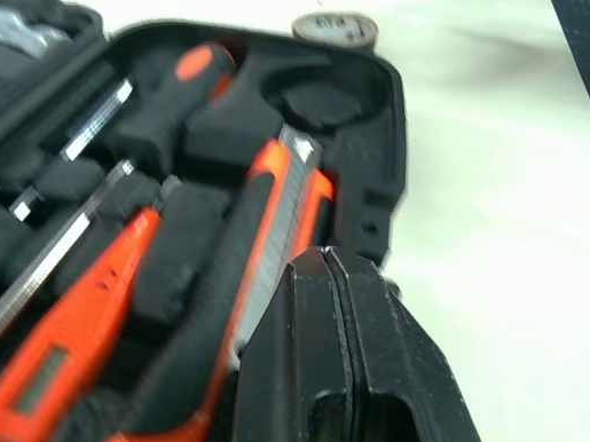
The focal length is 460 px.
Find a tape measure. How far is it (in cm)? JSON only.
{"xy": [349, 31], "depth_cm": 26.2}
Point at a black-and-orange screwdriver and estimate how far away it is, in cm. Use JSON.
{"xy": [162, 437], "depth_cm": 9.0}
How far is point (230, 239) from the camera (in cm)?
13.0
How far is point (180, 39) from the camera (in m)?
0.222
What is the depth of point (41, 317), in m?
0.124
